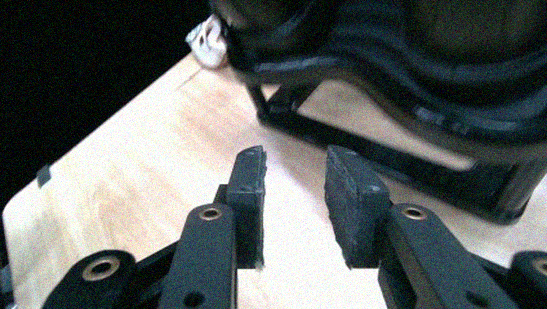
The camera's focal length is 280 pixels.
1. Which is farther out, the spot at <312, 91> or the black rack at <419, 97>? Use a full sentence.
Measured from the camera, the farther of the spot at <312, 91> and the black rack at <419, 97> is the spot at <312, 91>.
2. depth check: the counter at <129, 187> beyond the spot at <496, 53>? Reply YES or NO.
YES
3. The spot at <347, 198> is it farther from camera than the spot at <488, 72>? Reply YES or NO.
NO
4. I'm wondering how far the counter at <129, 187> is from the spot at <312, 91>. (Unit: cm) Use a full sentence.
Measured point to point, the spot at <312, 91> and the counter at <129, 187> are 26.9 cm apart.
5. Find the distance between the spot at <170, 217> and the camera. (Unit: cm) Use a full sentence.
Relative to the camera, the spot at <170, 217> sits at a depth of 31.2 cm.
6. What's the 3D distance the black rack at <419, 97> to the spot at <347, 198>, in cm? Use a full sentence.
Between the black rack at <419, 97> and the spot at <347, 198>, the distance is 11.5 cm.
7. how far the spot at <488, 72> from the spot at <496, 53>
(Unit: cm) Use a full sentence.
Measured in 3D, the distance from the spot at <488, 72> to the spot at <496, 53> is 1.0 cm.
